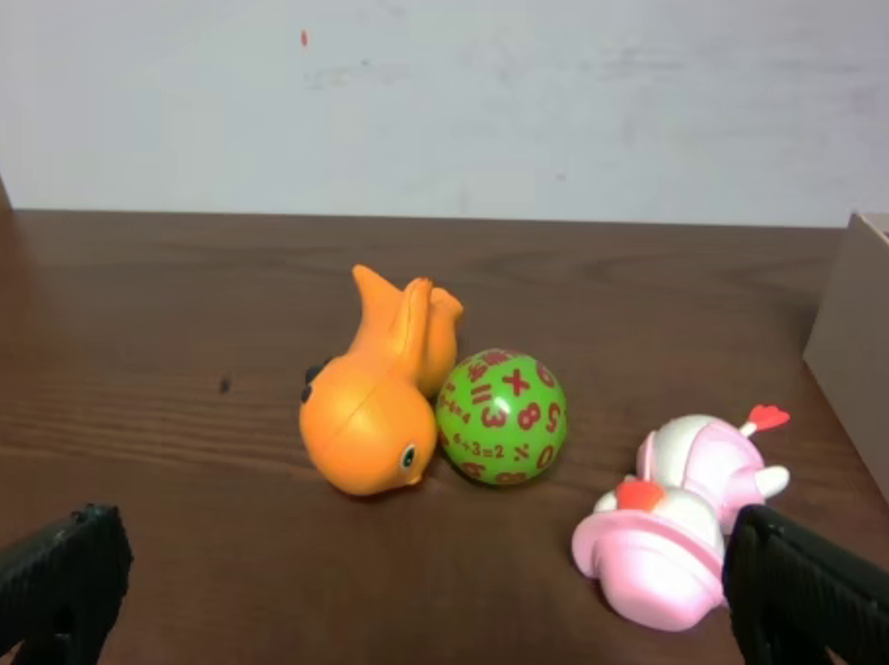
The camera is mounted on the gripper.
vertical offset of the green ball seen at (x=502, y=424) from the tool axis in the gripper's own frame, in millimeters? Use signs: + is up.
-103
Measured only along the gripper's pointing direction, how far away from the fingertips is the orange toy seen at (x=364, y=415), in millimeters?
173
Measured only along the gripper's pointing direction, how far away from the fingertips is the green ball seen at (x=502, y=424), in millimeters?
171
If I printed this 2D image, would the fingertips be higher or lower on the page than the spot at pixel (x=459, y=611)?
higher
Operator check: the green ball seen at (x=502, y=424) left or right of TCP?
right
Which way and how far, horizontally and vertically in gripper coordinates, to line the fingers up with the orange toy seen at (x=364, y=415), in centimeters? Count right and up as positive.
(-2.3, -9.9)
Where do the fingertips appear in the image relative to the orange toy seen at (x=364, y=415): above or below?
below
